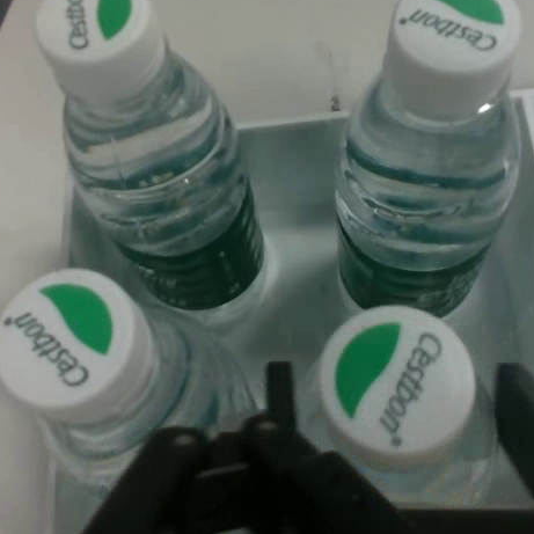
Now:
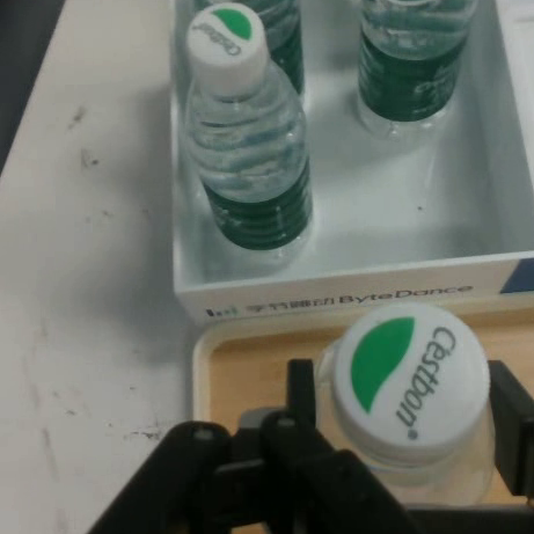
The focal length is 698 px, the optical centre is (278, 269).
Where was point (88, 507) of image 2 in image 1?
out of view
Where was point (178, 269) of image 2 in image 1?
out of view
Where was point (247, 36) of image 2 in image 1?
[109, 348]
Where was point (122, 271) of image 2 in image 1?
[3, 522]
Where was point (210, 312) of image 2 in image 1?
out of view
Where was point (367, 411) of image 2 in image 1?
moved
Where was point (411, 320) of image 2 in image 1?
moved
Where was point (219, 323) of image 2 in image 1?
out of view
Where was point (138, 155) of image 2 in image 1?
hidden
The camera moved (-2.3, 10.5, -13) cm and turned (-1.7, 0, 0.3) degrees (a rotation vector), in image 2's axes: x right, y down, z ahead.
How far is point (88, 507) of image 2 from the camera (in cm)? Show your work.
Same point in image 1: out of view, so can't triangulate
Depth by eye: about 40.7 cm
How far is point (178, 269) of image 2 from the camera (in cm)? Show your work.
Same point in image 1: out of view, so can't triangulate
Depth by eye: about 36.7 cm
